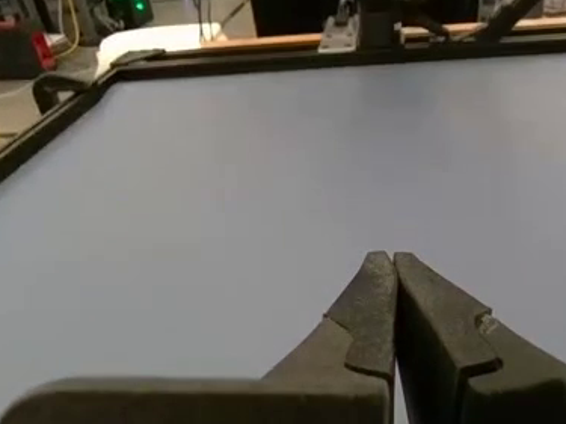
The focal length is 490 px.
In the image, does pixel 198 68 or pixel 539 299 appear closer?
pixel 539 299

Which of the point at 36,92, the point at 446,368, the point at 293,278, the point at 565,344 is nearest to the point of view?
the point at 446,368

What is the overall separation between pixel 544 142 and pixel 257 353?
0.323m

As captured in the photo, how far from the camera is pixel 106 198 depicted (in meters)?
0.469

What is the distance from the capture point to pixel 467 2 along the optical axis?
90.1 centimetres

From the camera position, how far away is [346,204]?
0.389 meters

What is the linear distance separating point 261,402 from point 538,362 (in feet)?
0.130

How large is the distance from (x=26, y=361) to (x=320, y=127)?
0.337 meters

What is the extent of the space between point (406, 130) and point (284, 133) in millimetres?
130

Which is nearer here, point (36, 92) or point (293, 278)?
point (293, 278)

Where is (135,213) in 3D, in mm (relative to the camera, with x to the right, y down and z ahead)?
(-123, 1, 435)

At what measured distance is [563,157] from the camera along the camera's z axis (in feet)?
1.283

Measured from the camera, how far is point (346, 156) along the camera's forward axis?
1.507 ft

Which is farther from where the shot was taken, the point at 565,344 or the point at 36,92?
the point at 36,92

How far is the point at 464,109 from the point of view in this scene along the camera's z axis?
504 millimetres

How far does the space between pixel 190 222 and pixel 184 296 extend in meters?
0.090

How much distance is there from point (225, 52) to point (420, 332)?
0.760m

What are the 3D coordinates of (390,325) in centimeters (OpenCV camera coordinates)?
(1.6, 1.7, 7.1)

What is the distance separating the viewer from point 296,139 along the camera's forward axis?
1.662ft

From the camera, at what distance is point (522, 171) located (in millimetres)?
384

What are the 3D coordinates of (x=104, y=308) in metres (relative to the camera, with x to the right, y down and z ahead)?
(-0.113, 0.062, 0.333)

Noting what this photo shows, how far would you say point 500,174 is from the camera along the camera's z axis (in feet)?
1.273

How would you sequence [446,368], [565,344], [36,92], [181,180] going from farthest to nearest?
[36,92] > [181,180] > [565,344] > [446,368]
